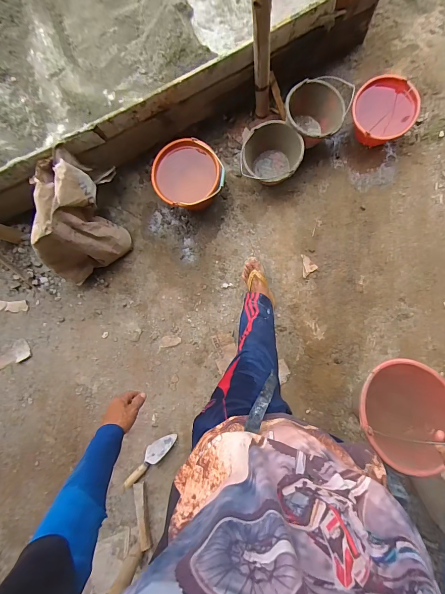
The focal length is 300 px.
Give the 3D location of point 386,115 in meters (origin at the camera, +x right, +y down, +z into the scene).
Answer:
(0.676, -0.747, 1.253)

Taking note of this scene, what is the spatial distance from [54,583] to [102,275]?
1276 millimetres

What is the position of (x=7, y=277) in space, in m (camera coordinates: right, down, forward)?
(-1.019, -0.092, 1.440)

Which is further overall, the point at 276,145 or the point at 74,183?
the point at 276,145

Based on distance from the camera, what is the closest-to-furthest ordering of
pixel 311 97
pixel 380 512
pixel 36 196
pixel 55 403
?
1. pixel 380 512
2. pixel 36 196
3. pixel 311 97
4. pixel 55 403

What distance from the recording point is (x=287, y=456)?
15.87 inches

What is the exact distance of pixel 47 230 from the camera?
1050mm

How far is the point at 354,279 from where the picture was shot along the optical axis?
1295 mm

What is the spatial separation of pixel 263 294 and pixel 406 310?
0.628 meters

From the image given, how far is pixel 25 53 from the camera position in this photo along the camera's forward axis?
1.520 metres

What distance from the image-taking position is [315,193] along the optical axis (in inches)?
52.44

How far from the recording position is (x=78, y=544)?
400 mm

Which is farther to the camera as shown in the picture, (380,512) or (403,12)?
(403,12)

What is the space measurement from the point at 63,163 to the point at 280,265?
93.0cm

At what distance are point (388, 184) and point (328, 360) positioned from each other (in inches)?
31.51

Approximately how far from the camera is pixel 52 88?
57.61 inches

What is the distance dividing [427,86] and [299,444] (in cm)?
161.4

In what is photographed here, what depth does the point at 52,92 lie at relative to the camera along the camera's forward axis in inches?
57.44

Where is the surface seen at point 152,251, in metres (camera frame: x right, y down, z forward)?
(-0.327, -0.211, 1.420)

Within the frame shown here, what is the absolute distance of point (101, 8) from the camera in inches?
59.26

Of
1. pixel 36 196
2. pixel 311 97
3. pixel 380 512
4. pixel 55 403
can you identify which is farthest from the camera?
pixel 55 403

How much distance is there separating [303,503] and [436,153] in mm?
1509

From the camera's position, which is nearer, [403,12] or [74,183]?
[74,183]
